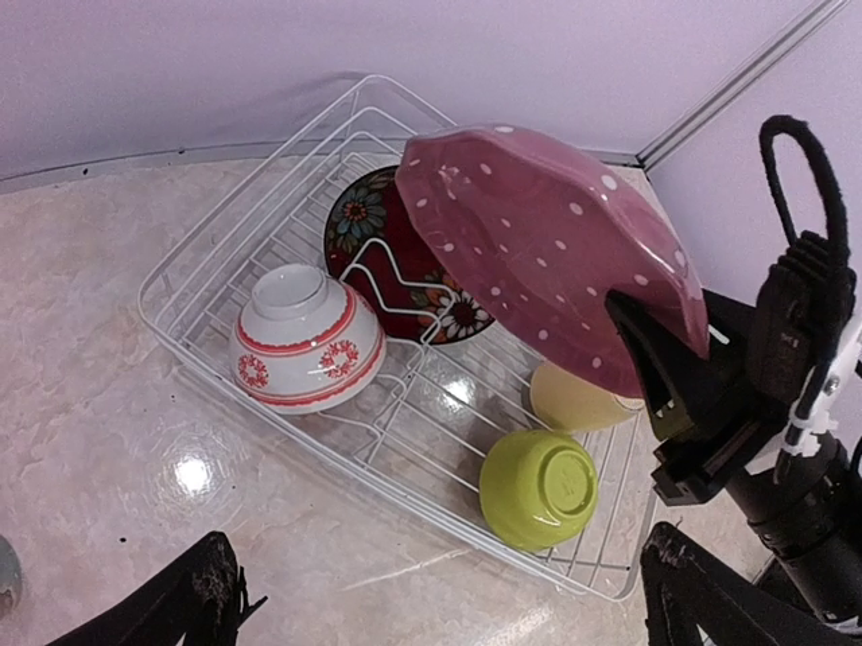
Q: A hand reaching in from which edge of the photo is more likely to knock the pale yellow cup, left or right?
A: right
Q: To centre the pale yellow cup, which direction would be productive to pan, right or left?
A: right
